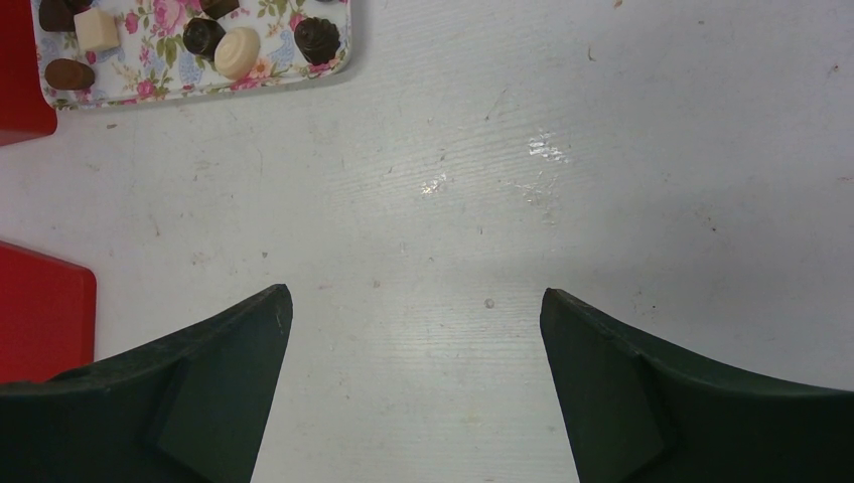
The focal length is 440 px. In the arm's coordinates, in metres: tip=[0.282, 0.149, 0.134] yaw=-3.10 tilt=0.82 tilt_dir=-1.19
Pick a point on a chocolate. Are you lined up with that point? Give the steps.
Chocolate: pixel (69, 75)
Where the gripper would land if it went straight down: (489, 248)
Offset right in the picture ≈ -0.340 m
Offset up in the picture ≈ 0.129 m
Picture right, in the arm's axes = (cos(yaw), sin(yaw)) = (cos(-3.10), sin(-3.10)) = (-0.999, -0.042)
Picture up, in the arm's axes = (-sin(yaw), cos(yaw)) = (0.042, -0.999)
Move = offset right × picture right + offset up × picture up = -0.340 × (-0.999, -0.042) + 0.129 × (0.042, -0.999) = (0.345, -0.115) m
Goal = tip + move = (0.282, 0.149) + (0.345, -0.115) = (0.627, 0.034) m
Length of the move = √(0.345² + (-0.115)²) = 0.364 m
Lined up (within 0.02 m)? 0.364 ≥ 0.02, so no
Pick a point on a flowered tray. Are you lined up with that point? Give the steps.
Flowered tray: pixel (146, 70)
Where the gripper would land if it went straight down: (489, 248)
Offset right in the picture ≈ -0.275 m
Offset up in the picture ≈ 0.131 m
Picture right, in the arm's axes = (cos(yaw), sin(yaw)) = (cos(-3.10), sin(-3.10)) = (-0.999, -0.042)
Picture up, in the arm's axes = (-sin(yaw), cos(yaw)) = (0.042, -0.999)
Move = offset right × picture right + offset up × picture up = -0.275 × (-0.999, -0.042) + 0.131 × (0.042, -0.999) = (0.280, -0.119) m
Goal = tip + move = (0.282, 0.149) + (0.280, -0.119) = (0.562, 0.030) m
Length of the move = √(0.280² + (-0.119)²) = 0.304 m
Lined up (within 0.02 m)? 0.304 ≥ 0.02, so no
